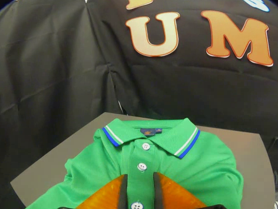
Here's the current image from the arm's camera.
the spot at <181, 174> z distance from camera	5 inches
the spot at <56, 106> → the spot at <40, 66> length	12 inches
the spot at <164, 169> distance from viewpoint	6 inches
